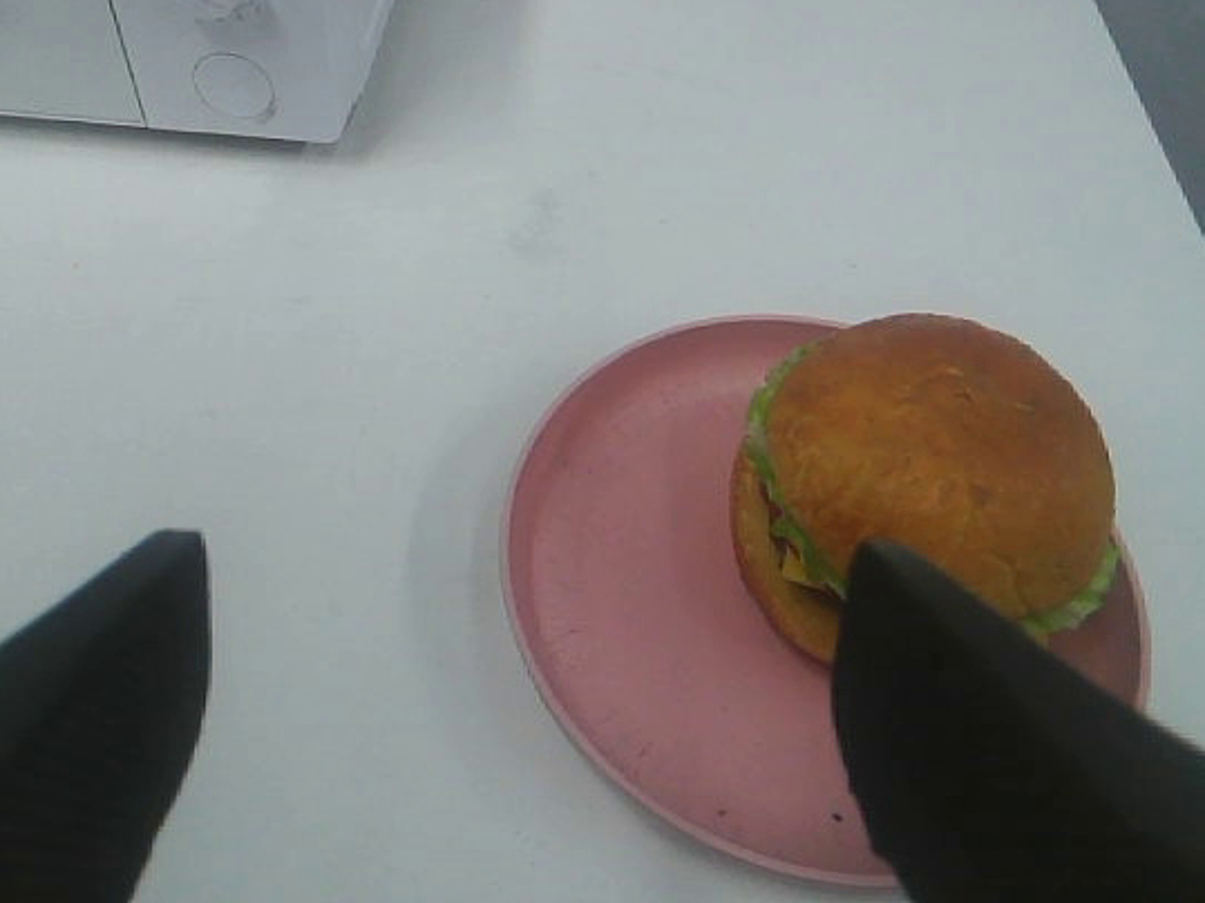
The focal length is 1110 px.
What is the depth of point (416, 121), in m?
0.555
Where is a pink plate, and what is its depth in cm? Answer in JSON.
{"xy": [660, 669], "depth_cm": 37.1}
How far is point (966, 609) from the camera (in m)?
0.101
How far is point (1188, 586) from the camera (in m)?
0.401
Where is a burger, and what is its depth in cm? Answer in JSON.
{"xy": [919, 432], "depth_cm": 31.4}
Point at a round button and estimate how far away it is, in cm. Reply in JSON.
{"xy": [233, 86], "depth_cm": 49.8}
